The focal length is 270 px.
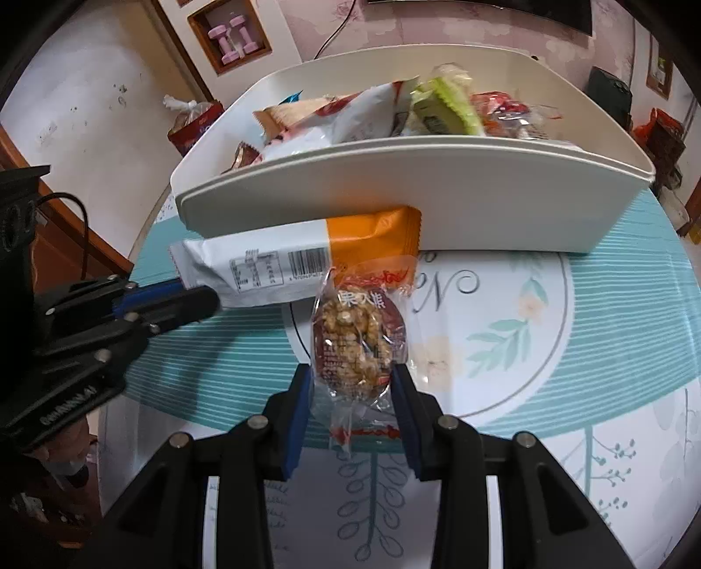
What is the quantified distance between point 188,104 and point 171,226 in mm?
823

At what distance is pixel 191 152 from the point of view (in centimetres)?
15.5

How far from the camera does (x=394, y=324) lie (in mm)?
121

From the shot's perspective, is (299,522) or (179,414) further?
(179,414)

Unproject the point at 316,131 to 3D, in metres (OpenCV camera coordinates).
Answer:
(-0.020, -0.095, 0.128)

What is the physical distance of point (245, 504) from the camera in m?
0.04

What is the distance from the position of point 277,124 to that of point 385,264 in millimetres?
139

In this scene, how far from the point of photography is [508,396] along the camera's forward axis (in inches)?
4.62

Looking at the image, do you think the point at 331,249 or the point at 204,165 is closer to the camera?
the point at 331,249

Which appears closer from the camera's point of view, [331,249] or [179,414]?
[331,249]

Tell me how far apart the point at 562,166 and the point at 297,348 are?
0.568 ft

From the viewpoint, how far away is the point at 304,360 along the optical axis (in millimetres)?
154

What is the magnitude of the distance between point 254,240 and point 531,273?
16.4 centimetres

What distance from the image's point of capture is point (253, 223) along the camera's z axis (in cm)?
14.7

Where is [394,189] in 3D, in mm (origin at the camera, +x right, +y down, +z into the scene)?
(20, -52, 117)

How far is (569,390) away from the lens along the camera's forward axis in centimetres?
10.7

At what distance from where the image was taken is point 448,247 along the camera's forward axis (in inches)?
6.10
